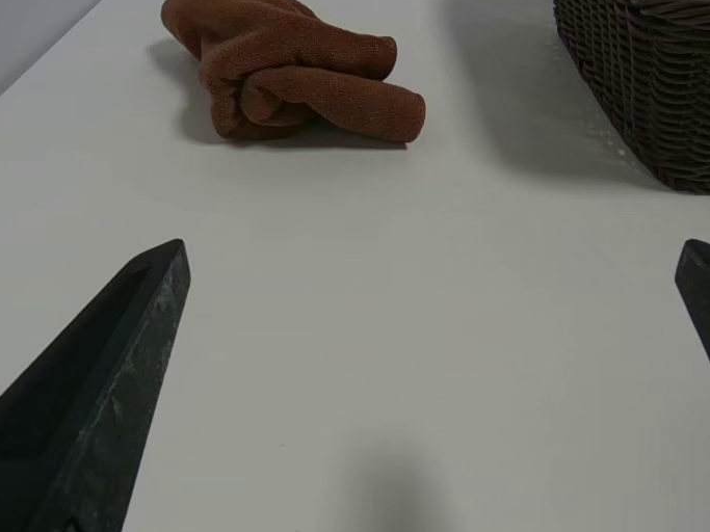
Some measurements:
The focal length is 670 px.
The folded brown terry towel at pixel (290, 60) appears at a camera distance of 0.330 m.
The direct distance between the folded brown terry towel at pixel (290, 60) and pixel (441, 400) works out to 0.187 m.
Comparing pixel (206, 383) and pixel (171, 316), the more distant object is pixel (206, 383).
